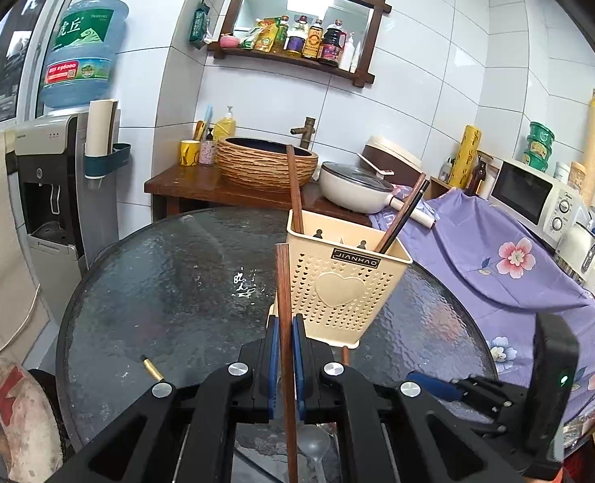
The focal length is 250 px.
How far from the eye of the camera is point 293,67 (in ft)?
3.11

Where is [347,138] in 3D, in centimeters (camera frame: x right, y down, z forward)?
(24.7, -50.7, 112.9)

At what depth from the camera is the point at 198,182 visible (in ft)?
2.58

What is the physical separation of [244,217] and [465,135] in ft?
3.88

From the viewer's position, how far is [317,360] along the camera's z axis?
0.274 feet

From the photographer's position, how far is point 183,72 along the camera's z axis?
72.2 cm

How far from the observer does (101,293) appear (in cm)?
28.0

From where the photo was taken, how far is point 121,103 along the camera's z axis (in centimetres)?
60.5

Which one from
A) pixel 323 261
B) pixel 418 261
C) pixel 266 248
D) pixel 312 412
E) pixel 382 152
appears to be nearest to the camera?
pixel 312 412

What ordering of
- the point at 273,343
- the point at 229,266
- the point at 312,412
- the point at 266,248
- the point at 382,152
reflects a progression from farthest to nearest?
the point at 382,152 → the point at 266,248 → the point at 229,266 → the point at 273,343 → the point at 312,412

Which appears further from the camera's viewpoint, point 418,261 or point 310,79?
point 310,79

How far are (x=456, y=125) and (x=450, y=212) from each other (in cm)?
60.1

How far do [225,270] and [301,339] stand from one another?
0.34 m

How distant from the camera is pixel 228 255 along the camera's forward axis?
1.502 ft

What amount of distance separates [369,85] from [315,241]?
3.704ft

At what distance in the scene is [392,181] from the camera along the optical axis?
3.245ft

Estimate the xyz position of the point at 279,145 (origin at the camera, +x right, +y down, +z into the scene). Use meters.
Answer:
(-0.074, -0.423, 1.031)

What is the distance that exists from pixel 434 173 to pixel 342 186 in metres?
0.79

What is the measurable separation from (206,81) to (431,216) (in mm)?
1127

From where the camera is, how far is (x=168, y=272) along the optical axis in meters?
0.37

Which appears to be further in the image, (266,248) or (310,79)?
(310,79)

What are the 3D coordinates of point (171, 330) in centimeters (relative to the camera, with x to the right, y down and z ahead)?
(-16.2, 11.3, 27.5)

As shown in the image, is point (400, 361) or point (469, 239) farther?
point (469, 239)
